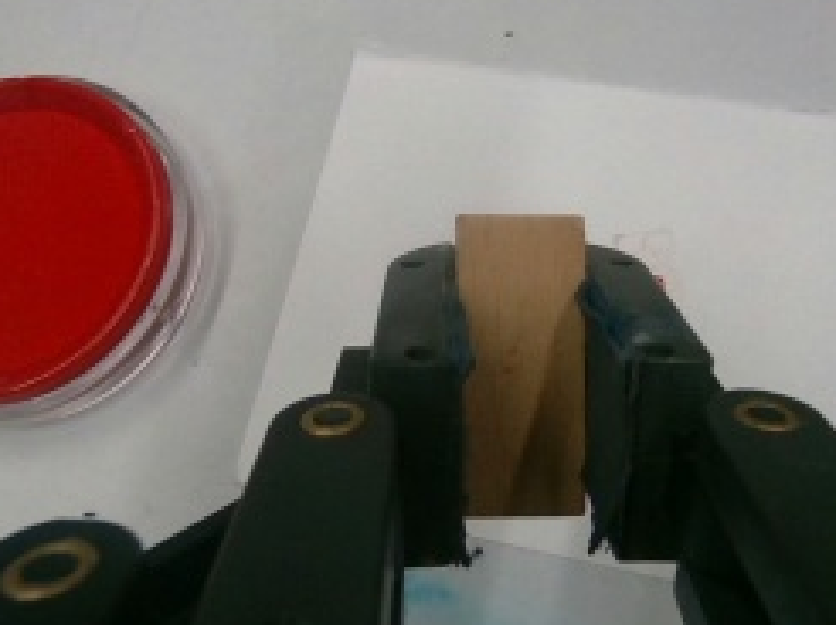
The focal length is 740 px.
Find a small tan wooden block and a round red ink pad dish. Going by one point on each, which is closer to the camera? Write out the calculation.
Small tan wooden block: at (518, 249), depth ≈ 9.6 cm
Round red ink pad dish: at (18, 242), depth ≈ 16.0 cm
Comparison: 9.6 < 16.0
Closer to the camera: small tan wooden block
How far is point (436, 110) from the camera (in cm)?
17.3
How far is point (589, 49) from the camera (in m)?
0.17
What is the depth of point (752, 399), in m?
0.08
